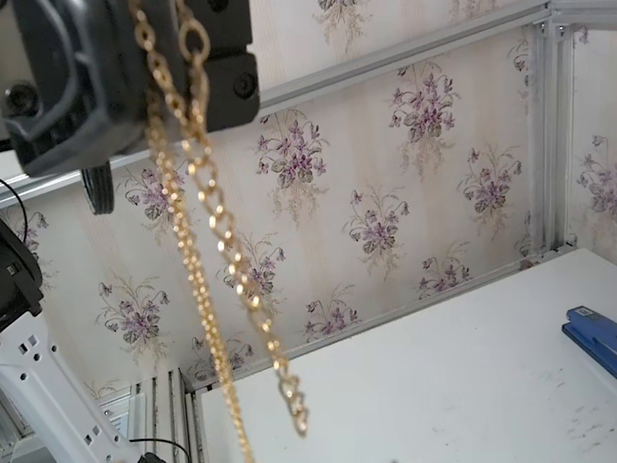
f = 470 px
the spot at pixel x=195, y=412 range from camera: 73 cm.
the spot at pixel x=125, y=241 observed depth: 70 cm.
the spot at pixel x=608, y=161 depth: 79 cm.
the spot at pixel x=421, y=217 ↔ the spot at pixel x=330, y=123 distance: 24 cm.
depth difference (the spot at pixel x=421, y=217 farther than the spot at pixel x=330, y=123): 11 cm.
Euclidean the spot at pixel x=125, y=241–the spot at pixel x=320, y=60: 39 cm.
the spot at pixel x=258, y=175 camera distance: 74 cm.
measured depth of the spot at pixel x=320, y=60: 71 cm.
